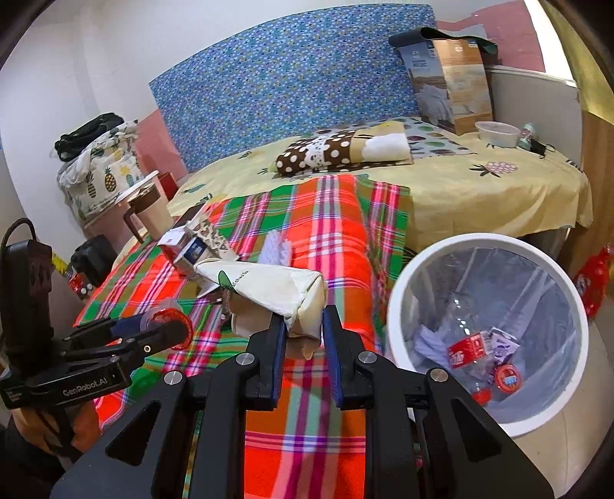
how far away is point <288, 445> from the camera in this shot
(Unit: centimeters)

around 13.5cm

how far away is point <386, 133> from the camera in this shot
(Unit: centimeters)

around 68.9cm

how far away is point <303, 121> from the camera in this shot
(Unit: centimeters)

around 128.4cm

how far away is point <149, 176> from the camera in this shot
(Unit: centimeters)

around 114.1cm

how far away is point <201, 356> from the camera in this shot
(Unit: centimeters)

around 22.5cm

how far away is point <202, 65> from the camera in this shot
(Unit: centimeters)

around 104.7cm

